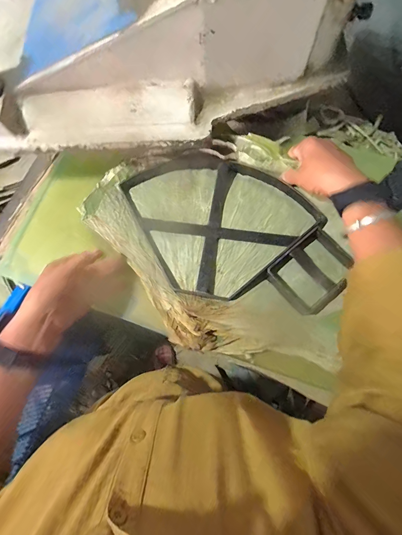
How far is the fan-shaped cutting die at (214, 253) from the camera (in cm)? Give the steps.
Edges: (132, 210), (351, 257)
Real size ~ 33.9 cm
Size in pixels = sqrt((351 - 132)**2 + (257 - 210)**2) = 224 px
Focal length ~ 280 px
Distance from the camera = focal length * real size / size in pixels = 280 * 33.9 / 224 = 42.4 cm
